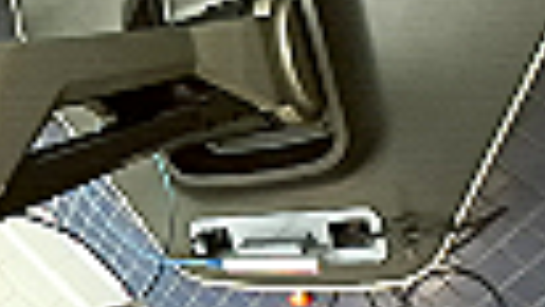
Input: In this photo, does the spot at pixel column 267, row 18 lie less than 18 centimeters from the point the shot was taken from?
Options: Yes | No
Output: No
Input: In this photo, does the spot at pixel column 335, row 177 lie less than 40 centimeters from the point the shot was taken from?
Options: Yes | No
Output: No
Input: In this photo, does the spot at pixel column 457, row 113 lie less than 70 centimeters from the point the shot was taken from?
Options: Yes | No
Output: Yes
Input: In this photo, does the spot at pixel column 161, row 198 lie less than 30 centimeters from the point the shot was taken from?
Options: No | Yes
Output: No
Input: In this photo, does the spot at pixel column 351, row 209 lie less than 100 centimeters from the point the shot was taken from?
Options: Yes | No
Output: Yes
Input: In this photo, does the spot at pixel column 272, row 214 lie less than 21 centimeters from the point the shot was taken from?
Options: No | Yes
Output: No
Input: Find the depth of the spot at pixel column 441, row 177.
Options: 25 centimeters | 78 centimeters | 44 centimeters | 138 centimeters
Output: 44 centimeters
